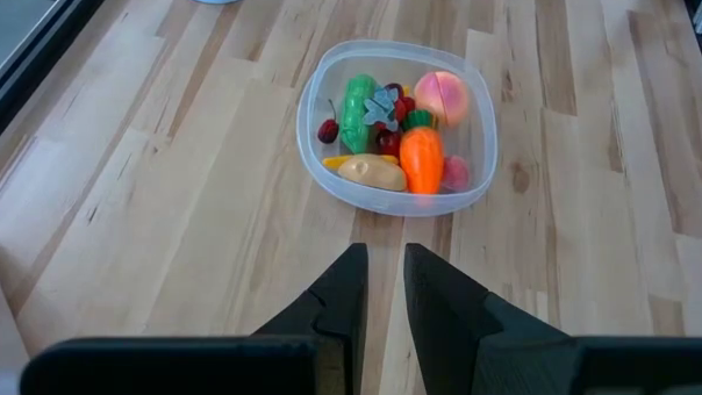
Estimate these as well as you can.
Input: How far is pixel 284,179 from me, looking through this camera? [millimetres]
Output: around 337 millimetres
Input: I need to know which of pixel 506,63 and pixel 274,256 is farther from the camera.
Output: pixel 506,63
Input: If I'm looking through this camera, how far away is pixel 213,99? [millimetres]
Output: around 368 millimetres
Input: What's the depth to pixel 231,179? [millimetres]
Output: around 332 millimetres
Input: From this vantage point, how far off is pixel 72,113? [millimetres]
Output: around 345 millimetres
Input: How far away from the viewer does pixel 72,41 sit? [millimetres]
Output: around 380 millimetres
